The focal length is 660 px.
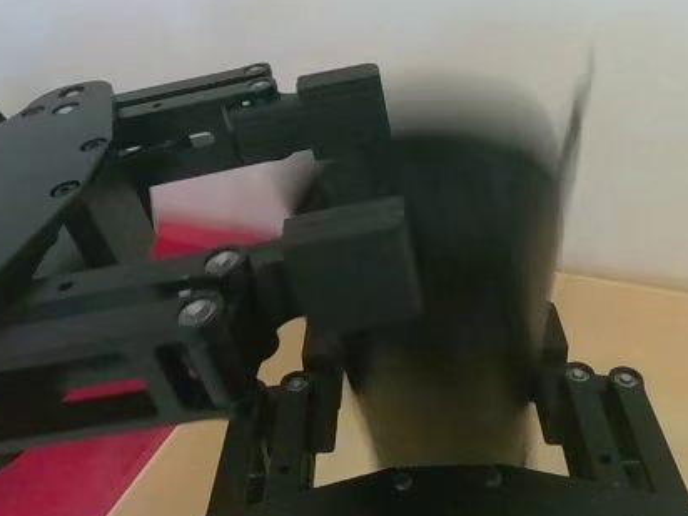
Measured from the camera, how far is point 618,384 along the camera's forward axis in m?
0.14

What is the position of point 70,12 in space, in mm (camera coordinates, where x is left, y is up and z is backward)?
(162, 147, -395)

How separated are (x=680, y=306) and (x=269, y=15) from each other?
0.775ft

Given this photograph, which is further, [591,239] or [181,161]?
[591,239]

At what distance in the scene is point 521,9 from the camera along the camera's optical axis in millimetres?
236

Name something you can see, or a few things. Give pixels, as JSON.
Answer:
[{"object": "bag", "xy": [463, 291]}]

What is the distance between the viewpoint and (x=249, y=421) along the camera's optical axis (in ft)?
0.47

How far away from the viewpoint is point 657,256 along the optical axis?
28.2cm

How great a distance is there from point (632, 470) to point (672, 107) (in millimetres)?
154

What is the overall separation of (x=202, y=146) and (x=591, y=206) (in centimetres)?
20.5

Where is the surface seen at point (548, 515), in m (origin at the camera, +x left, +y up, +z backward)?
(-0.033, -0.041, -0.106)

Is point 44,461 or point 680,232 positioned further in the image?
point 44,461

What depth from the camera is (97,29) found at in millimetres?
393

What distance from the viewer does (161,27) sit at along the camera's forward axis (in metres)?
0.36

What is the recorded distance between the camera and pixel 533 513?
0.11 m

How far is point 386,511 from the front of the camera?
0.11m

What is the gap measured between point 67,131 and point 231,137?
3.0 centimetres
